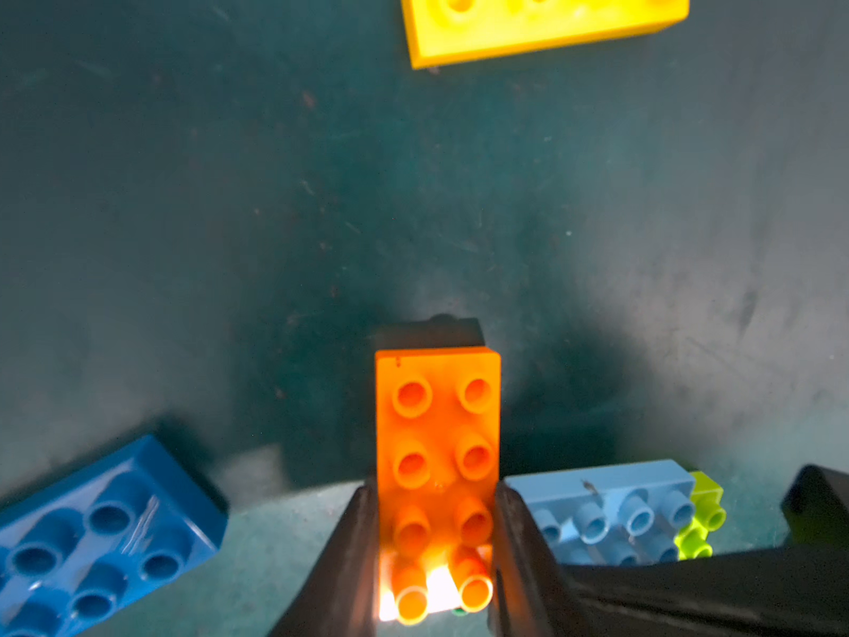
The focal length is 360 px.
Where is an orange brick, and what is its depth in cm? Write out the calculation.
Location: (438, 388)
Edges: (437, 349), (441, 609)
Size in pixels = √((441 − 437)² + (609 − 349)²) = 260 px
Real size ≈ 6.3 cm
Distance from the camera = focal length × real size ÷ size in pixels = 360 × 6.3 ÷ 260 = 8.7 cm
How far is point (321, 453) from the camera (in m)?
0.10
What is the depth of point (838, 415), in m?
0.16
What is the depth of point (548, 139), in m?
0.09
